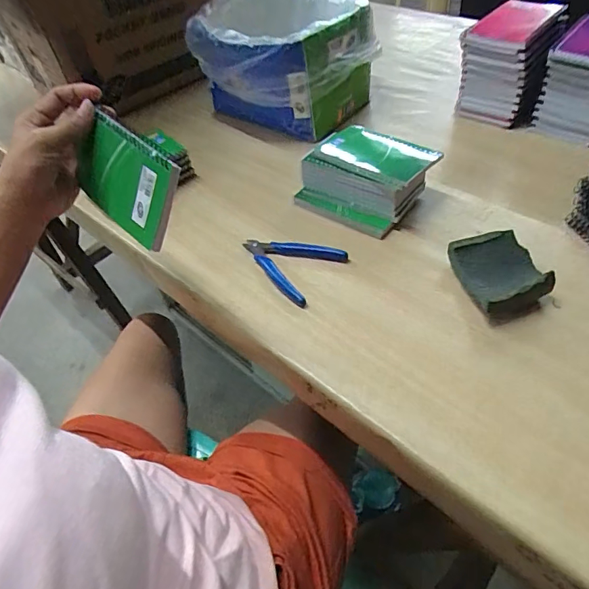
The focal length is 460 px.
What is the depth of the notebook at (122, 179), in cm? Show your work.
Edges: (98, 107), (158, 251)
True size across the view ≈ 13.9 cm
Apparent size = √((158 - 98)² + (251 - 107)²) = 156 px
Distance from the camera = focal length · true size / apparent size = 460 · 13.9 / 156 = 41.0 cm
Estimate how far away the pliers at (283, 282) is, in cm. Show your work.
Edges: (242, 244), (307, 305)
True size across the view ≈ 9.9 cm
Apparent size = √((307 - 242)² + (305 - 244)²) = 89 px
Distance from the camera = focal length · true size / apparent size = 460 · 9.9 / 89 = 51.2 cm
